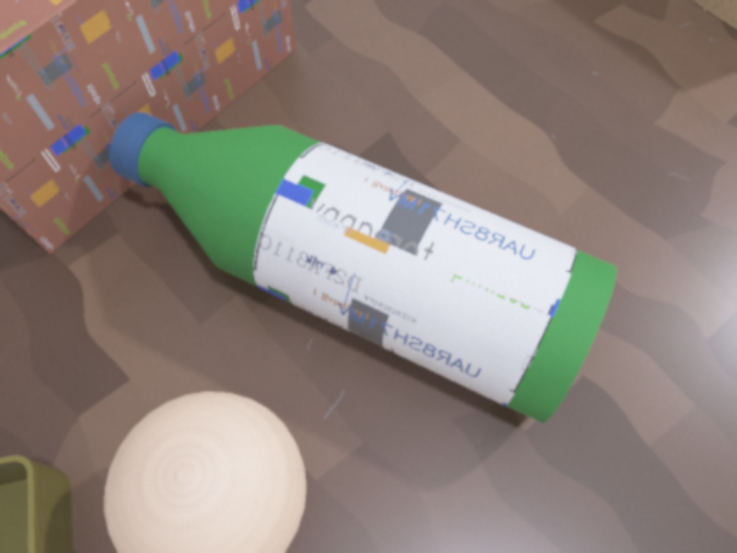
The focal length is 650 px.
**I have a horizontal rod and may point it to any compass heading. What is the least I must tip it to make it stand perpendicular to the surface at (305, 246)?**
50 degrees

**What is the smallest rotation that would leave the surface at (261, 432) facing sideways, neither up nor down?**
40 degrees

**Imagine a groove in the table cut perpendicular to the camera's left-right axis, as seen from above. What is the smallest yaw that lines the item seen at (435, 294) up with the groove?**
63 degrees

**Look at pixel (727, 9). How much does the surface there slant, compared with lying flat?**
90 degrees

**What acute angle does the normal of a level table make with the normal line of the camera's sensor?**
25 degrees

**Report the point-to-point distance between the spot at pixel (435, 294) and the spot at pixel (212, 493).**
4 inches

